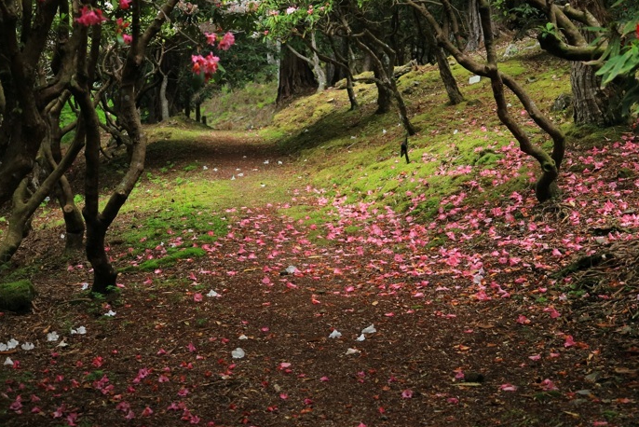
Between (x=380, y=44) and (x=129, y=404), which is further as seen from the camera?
(x=380, y=44)

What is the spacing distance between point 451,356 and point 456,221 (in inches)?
159

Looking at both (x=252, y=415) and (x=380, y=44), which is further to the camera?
(x=380, y=44)

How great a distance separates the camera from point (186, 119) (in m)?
27.3

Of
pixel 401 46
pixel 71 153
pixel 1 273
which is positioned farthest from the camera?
pixel 401 46

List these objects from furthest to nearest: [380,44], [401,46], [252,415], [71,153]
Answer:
[401,46]
[380,44]
[71,153]
[252,415]

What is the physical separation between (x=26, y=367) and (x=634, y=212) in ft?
20.7

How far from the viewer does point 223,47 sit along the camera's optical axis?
5.18 metres

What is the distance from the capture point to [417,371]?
5.56 m

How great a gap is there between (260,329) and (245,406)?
1559mm

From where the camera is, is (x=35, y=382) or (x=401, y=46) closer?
(x=35, y=382)

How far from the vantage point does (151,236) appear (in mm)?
10750

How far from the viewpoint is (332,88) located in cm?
2655

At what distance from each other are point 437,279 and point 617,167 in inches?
122

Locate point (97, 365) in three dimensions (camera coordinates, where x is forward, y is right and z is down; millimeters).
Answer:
(5940, -1818, 1238)

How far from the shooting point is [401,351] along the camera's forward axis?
595 centimetres

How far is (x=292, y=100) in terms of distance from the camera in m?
28.7

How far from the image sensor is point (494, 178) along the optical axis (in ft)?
33.7

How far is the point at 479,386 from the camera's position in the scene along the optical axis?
203 inches

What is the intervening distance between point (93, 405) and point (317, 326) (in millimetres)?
2243

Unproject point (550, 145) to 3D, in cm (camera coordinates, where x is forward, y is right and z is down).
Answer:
(1035, 336, -98)

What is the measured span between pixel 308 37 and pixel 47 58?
373 inches

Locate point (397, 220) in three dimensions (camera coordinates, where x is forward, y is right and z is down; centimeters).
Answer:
(1066, 116, 10)
